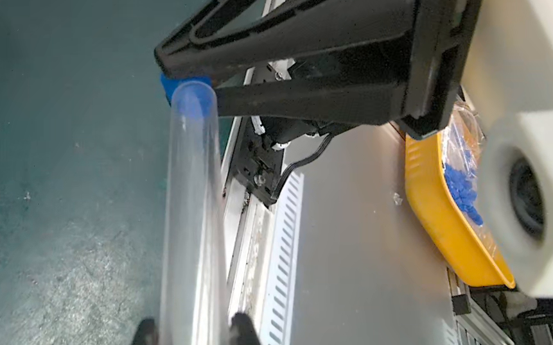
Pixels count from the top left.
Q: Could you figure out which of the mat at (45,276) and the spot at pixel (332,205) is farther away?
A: spot at pixel (332,205)
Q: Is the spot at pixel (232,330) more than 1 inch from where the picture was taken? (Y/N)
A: Y.
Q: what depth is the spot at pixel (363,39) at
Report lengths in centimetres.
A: 14.8
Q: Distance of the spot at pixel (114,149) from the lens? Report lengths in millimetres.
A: 366
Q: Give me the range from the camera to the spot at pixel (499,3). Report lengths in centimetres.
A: 14.3
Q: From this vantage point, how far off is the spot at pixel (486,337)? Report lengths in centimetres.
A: 83.6
